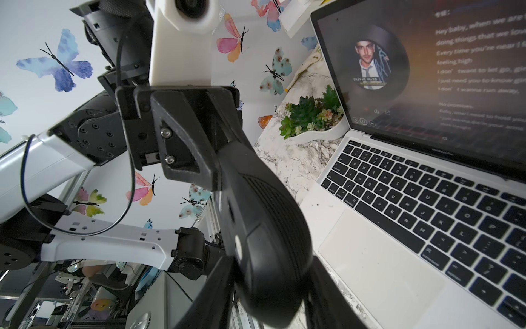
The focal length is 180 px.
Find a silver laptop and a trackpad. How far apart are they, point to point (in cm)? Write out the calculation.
Silver laptop: pixel (413, 206), depth ≈ 24.2 cm
Trackpad: pixel (397, 284), depth ≈ 22.2 cm
Gap in the image plane ≈ 9.2 cm
Depth gap = 24.2 - 22.2 = 2.0 cm
Distance = √(gap in the image plane² + depth gap²) = √(9.2² + 2.0²) = 9.4 cm
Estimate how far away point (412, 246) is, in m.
0.23
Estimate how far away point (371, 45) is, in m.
0.22
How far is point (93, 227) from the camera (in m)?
0.33
